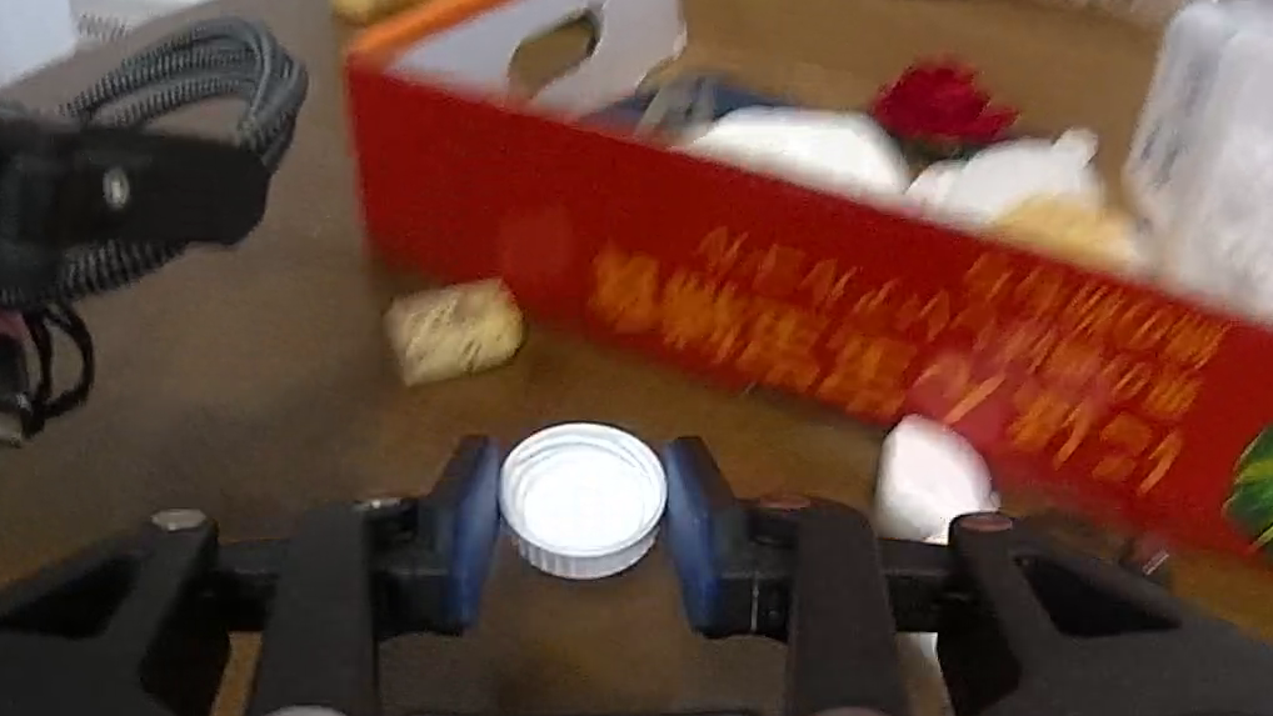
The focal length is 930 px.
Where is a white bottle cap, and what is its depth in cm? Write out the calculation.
Pixel: (582, 495)
Endpoints: (582, 422), (582, 580)
Span in the image = 580 - 422 = 158 px
Physical span: about 2.3 cm
Distance = focal length * physical span / span in the image = 930 * 2.3 / 158 = 13.5 cm
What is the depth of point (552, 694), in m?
0.166
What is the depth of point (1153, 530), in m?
0.188
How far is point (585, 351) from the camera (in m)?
0.255
